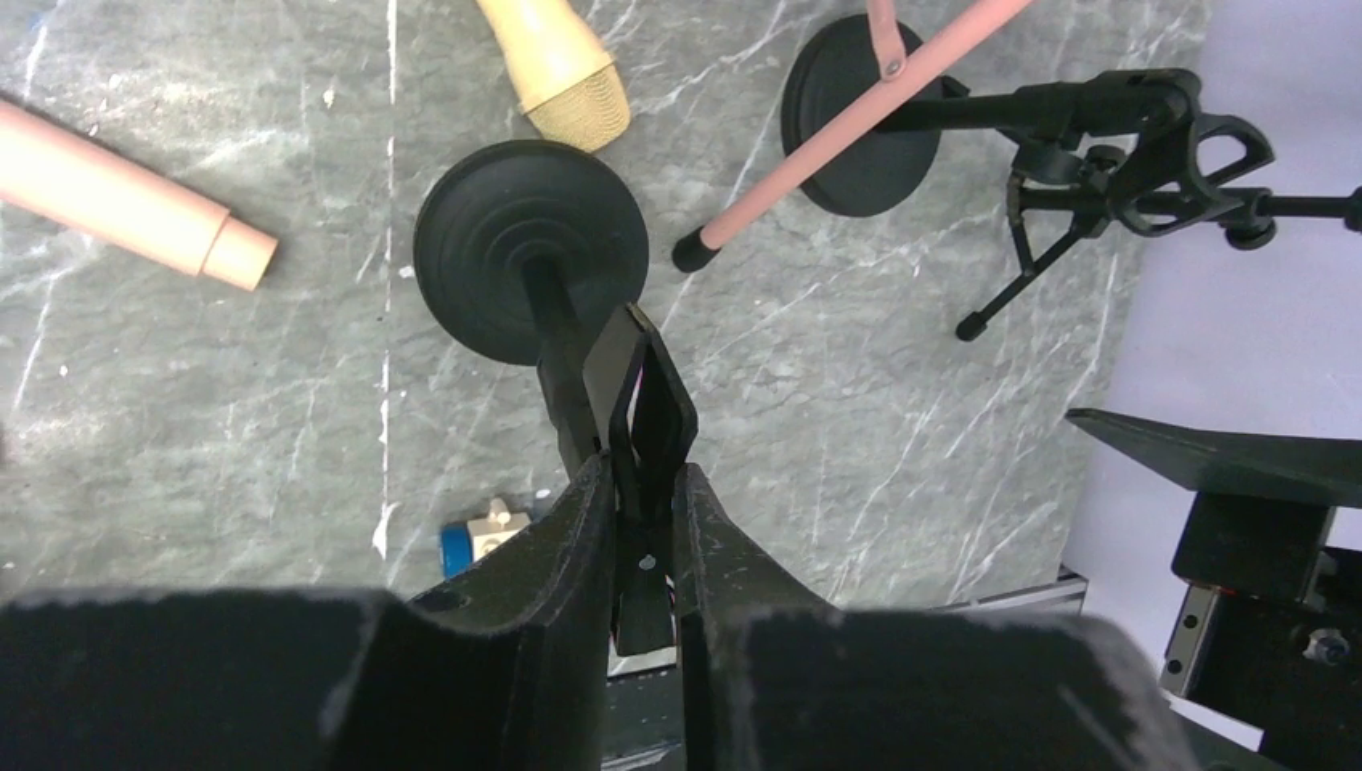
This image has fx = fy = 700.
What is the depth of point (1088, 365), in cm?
59.7
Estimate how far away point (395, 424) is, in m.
0.352
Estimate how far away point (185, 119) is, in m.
0.282
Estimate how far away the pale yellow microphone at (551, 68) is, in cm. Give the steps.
Actual size ≈ 4.3 cm
Endpoints: (513, 84), (602, 48)
Size in the image = sqrt((602 - 513)^2 + (84 - 48)^2) = 96 px
Distance from the camera = focal length * actual size / size in the image = 700 * 4.3 / 96 = 31.4 cm
